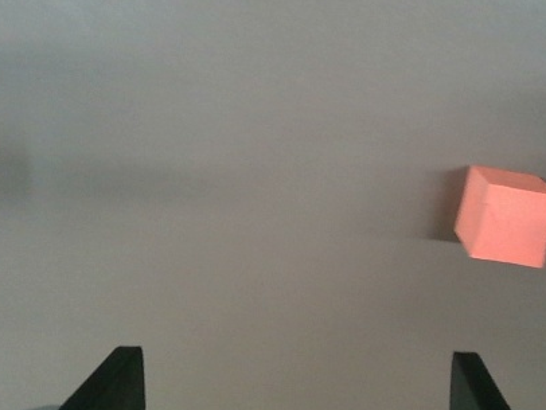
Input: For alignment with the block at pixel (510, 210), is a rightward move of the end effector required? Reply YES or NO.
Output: YES
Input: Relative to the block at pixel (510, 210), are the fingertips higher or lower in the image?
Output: Lower
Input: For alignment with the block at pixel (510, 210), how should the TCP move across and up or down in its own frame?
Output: Right: 14.7 cm, up: 2.1 cm
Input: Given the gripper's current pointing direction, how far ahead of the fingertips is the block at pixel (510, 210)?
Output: Roughly 23.7 cm
